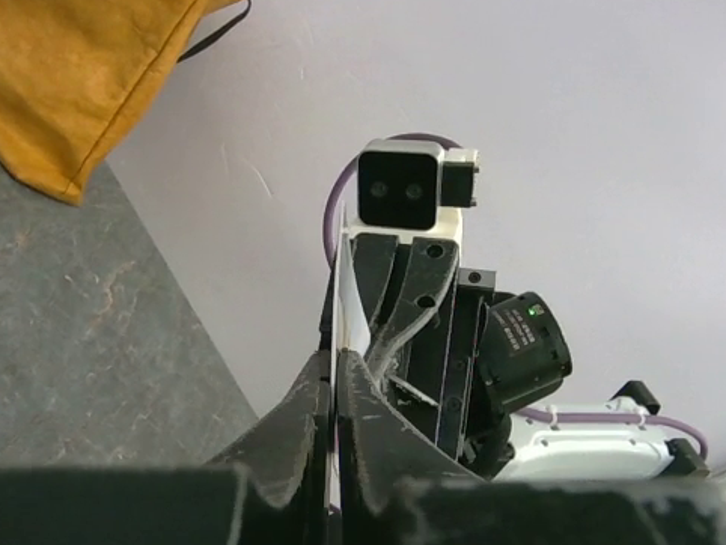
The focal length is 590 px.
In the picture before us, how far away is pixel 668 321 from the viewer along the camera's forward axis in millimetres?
810

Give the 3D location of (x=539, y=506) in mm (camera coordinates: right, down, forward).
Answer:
(10, 13, 32)

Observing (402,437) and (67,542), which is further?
(402,437)

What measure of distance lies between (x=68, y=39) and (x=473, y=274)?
1.602 ft

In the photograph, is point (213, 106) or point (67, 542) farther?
point (213, 106)

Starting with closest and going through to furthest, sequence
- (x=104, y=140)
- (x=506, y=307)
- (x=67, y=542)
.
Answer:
(x=67, y=542), (x=506, y=307), (x=104, y=140)

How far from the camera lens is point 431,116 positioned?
0.80m

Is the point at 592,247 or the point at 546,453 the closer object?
the point at 546,453

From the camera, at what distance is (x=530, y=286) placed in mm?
810

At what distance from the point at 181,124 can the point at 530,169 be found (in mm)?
483

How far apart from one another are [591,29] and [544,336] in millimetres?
586

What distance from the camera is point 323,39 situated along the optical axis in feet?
2.64

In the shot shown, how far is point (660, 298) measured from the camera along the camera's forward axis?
80.5 cm

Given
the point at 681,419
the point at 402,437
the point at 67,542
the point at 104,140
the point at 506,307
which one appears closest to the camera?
the point at 67,542

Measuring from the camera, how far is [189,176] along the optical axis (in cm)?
82.5

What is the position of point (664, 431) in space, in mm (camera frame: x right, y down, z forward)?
(248, 131, 487)

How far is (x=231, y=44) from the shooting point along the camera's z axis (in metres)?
0.81

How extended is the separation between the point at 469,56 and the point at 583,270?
323mm

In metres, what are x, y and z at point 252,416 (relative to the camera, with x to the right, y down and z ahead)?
(-0.149, 0.194, 0.783)

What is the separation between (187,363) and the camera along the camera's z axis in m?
0.69

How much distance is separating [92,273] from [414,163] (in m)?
0.44

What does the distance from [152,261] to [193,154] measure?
0.17 meters

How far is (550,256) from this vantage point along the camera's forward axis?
31.73 inches
